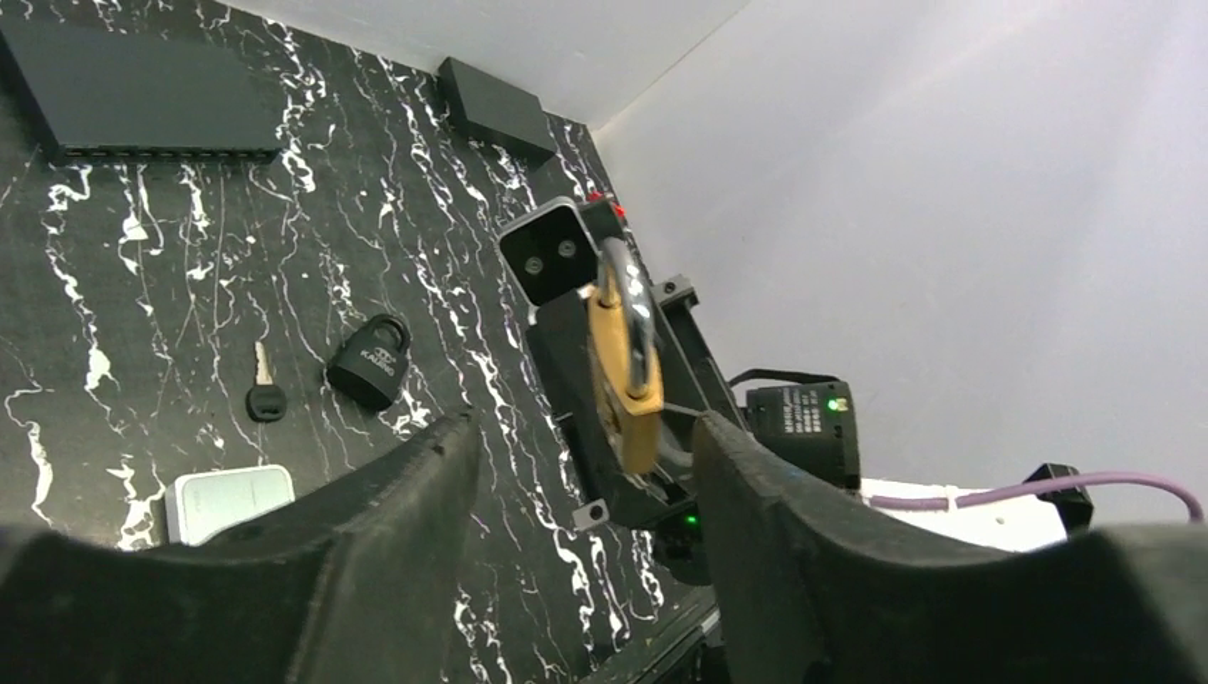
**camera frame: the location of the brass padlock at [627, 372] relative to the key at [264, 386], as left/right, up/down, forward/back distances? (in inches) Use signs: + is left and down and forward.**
(-9.9, -0.9, -12.6)

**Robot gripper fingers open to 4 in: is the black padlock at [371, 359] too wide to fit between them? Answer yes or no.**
no

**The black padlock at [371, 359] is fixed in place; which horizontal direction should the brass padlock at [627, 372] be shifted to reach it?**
left

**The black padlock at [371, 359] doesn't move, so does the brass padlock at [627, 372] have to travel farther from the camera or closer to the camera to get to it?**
farther

